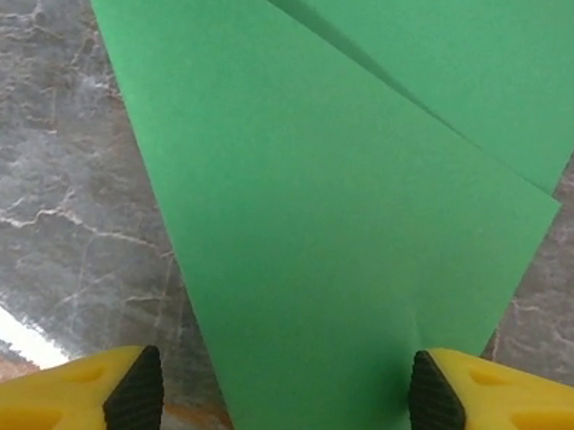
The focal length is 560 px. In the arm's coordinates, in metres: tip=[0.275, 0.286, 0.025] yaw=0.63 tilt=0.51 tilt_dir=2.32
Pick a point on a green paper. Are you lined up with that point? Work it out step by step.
Green paper: at (346, 238)
Spot straight below the gripper: (289, 361)
Offset right in the image ≈ 0.010 m
Offset up in the image ≈ 0.022 m
Image right, in the arm's axes = (cos(yaw), sin(yaw)) = (cos(0.63), sin(0.63)) = (0.808, 0.589)
Image up, in the arm's axes = (-sin(yaw), cos(yaw)) = (-0.589, 0.808)
Move = offset right × image right + offset up × image up = 0.010 × (0.808, 0.589) + 0.022 × (-0.589, 0.808) = (-0.005, 0.024) m
Goal = tip + move = (0.275, 0.286) + (-0.005, 0.024) = (0.270, 0.310) m
Length of the move = √((-0.005)² + 0.024²) = 0.025 m
Lined up (within 0.02 m)? 0.025 ≥ 0.02, so no
